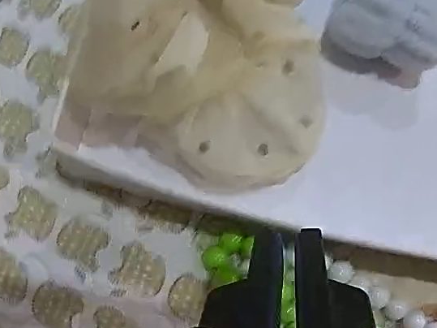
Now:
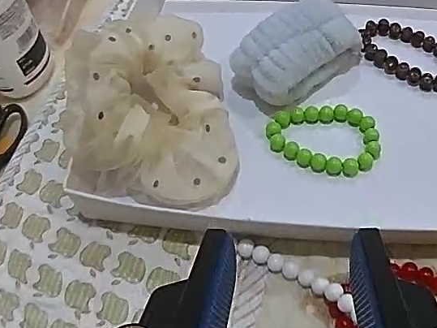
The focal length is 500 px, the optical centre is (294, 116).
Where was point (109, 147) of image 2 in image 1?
[140, 78]
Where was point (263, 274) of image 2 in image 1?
hidden
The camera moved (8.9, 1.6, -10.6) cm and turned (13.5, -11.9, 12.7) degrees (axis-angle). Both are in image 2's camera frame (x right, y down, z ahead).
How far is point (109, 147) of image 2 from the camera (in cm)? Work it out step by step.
Same point in image 1: (140, 78)
Lens distortion: too large to triangulate
Depth by eye ≈ 26.6 cm
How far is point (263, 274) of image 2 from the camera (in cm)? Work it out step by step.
Same point in image 1: hidden, so can't triangulate
Depth by eye ≈ 26.2 cm
